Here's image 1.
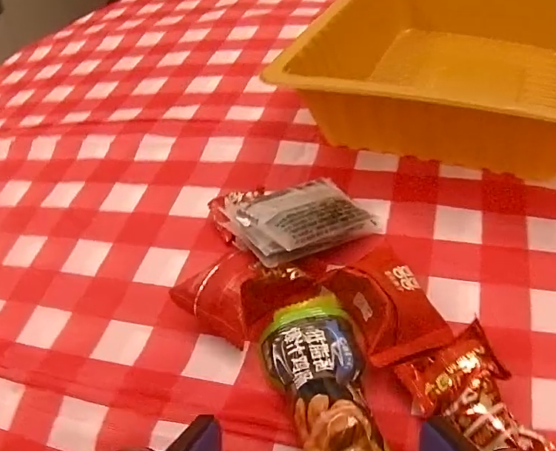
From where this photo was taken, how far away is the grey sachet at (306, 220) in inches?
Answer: approximately 10.9 inches
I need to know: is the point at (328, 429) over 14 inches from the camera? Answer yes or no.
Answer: no
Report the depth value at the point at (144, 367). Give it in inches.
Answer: approximately 10.5 inches
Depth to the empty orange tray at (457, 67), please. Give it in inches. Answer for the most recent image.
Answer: approximately 17.8 inches
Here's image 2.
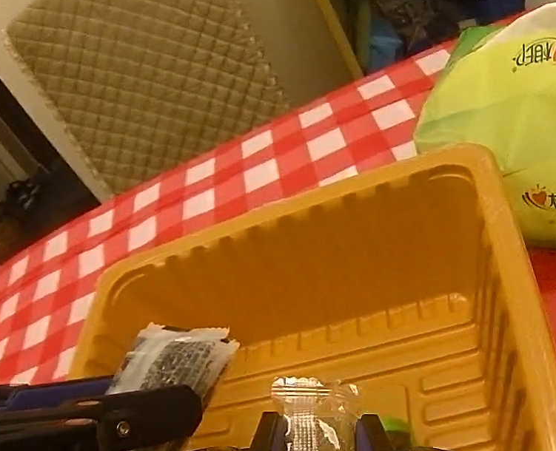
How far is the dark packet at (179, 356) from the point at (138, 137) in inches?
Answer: approximately 37.0 inches
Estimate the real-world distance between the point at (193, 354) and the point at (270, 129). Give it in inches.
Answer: approximately 11.9 inches
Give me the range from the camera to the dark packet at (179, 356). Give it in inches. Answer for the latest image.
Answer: approximately 8.3 inches
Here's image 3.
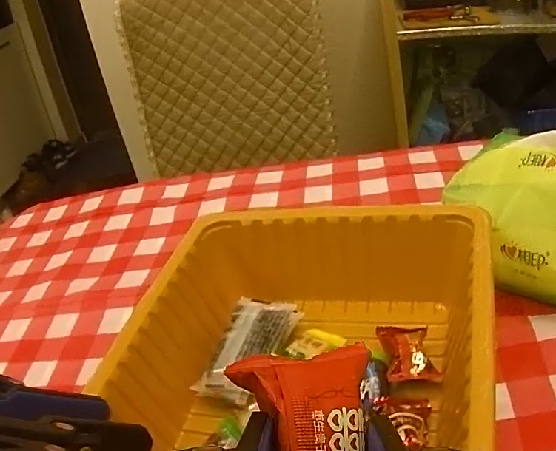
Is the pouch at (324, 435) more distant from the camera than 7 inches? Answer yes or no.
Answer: no
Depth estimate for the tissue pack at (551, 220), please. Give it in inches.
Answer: approximately 12.8 inches
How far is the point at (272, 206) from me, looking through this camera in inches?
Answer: approximately 21.7 inches
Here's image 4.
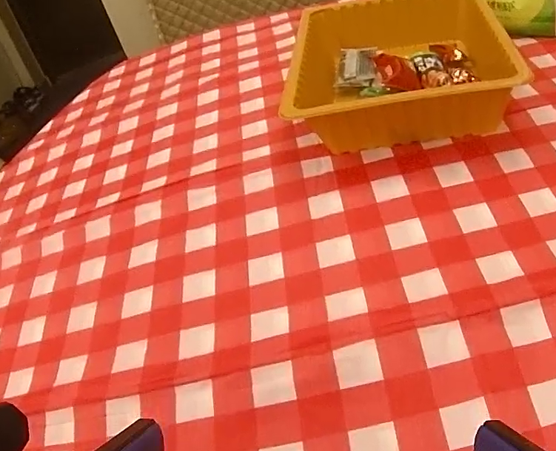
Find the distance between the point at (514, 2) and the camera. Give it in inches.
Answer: approximately 22.8 inches
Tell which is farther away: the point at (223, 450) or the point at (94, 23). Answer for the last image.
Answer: the point at (94, 23)
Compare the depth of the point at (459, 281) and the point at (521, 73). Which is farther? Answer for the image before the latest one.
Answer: the point at (521, 73)
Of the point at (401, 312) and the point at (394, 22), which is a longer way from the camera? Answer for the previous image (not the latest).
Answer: the point at (394, 22)
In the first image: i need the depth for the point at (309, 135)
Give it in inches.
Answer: approximately 15.4 inches
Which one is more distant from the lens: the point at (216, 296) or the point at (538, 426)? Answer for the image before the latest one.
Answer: the point at (216, 296)
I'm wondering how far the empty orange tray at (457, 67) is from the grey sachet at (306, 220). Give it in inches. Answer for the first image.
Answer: approximately 10.3 inches
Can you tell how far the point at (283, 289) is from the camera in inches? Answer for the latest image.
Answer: approximately 16.0 inches
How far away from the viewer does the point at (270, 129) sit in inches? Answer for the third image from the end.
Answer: approximately 18.9 inches
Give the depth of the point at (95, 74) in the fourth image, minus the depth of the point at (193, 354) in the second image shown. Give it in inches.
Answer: 114.8 inches
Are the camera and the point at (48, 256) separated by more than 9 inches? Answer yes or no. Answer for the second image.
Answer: yes
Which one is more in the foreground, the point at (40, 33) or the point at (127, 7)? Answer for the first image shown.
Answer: the point at (127, 7)
